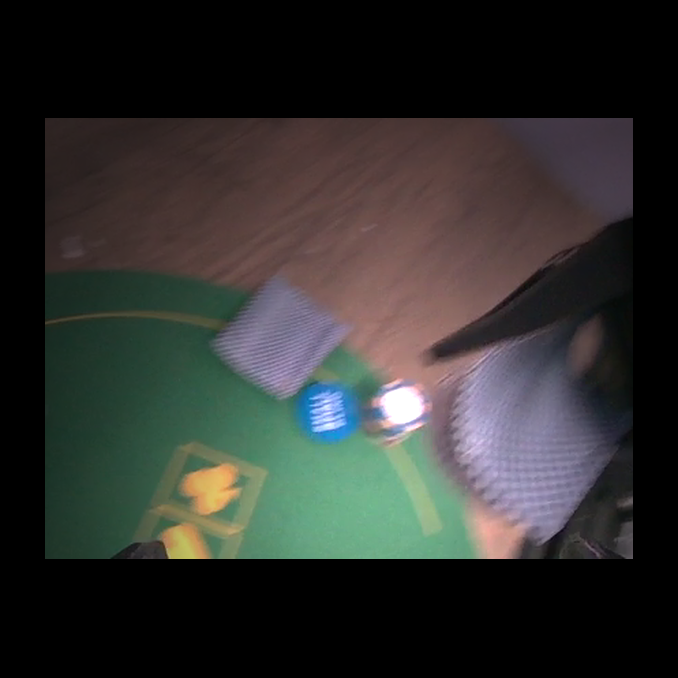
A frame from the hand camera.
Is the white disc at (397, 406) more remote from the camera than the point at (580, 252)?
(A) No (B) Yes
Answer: B
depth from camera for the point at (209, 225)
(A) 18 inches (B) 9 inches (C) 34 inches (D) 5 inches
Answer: A
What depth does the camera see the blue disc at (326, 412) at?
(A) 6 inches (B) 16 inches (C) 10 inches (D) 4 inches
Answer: B
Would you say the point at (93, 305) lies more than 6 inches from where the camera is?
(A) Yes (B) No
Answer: A
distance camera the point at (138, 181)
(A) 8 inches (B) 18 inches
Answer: B
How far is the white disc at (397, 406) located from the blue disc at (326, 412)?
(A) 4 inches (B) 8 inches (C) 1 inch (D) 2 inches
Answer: D
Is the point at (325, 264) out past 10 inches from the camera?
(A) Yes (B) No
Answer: A
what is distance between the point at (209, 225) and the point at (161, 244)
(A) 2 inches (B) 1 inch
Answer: A
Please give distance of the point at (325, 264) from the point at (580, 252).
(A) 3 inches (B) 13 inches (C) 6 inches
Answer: B
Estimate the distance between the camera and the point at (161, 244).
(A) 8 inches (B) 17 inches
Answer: B
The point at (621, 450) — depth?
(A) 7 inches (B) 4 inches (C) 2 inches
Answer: A
